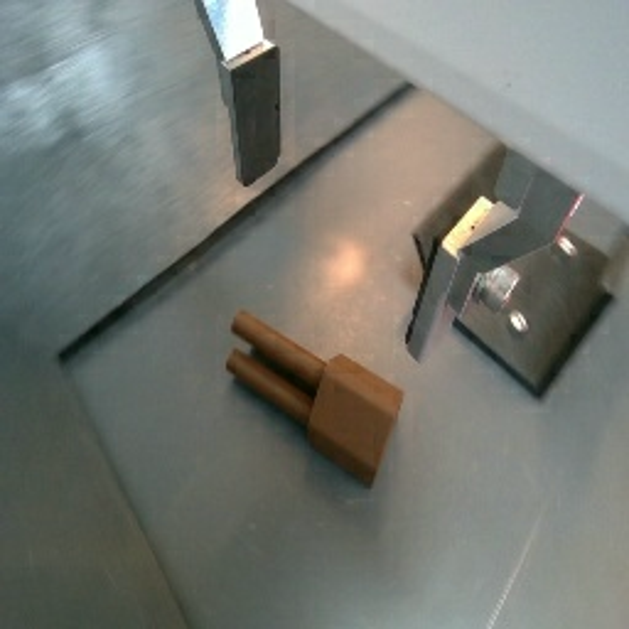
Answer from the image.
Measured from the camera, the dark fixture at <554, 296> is 0.265 m away.
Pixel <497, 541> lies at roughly 0.198 m from the camera.
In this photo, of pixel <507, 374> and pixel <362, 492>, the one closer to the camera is pixel <362, 492>.
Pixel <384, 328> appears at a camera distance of 0.262 m.
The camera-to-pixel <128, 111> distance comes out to 0.263 m.
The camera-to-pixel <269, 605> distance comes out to 0.184 m.
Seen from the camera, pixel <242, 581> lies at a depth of 0.189 m.
